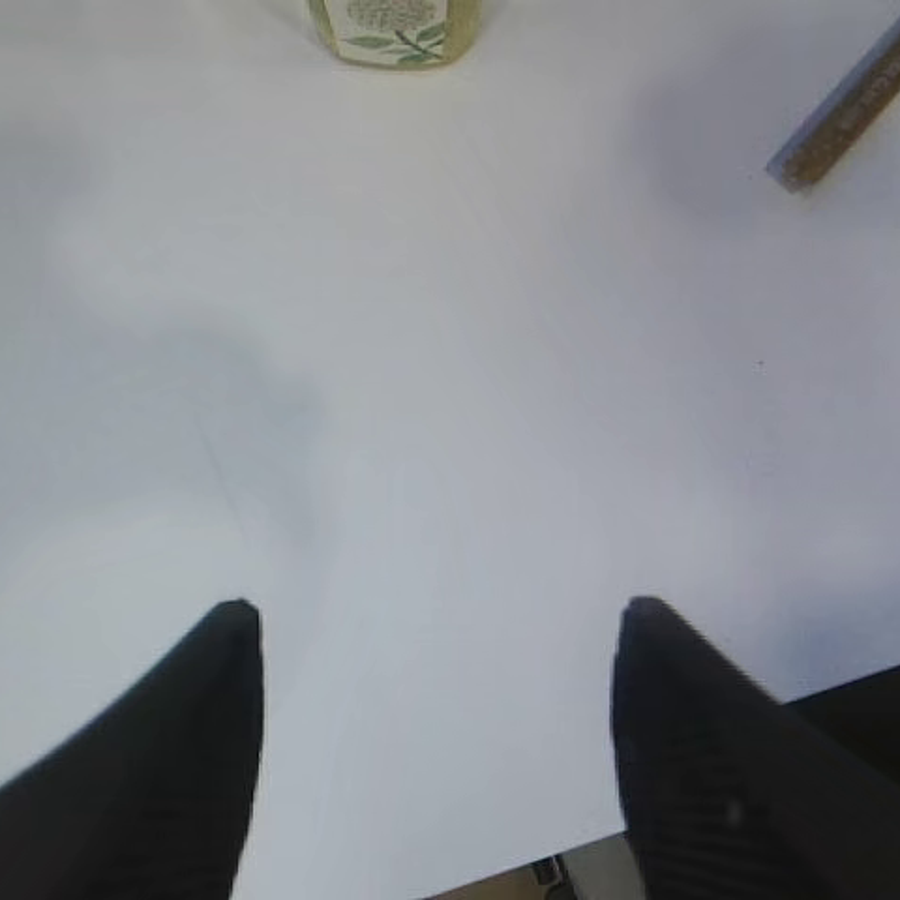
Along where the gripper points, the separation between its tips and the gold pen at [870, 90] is 0.246 metres.
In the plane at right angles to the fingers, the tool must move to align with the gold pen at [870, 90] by 0.154 metres to the right and 0.064 metres up.
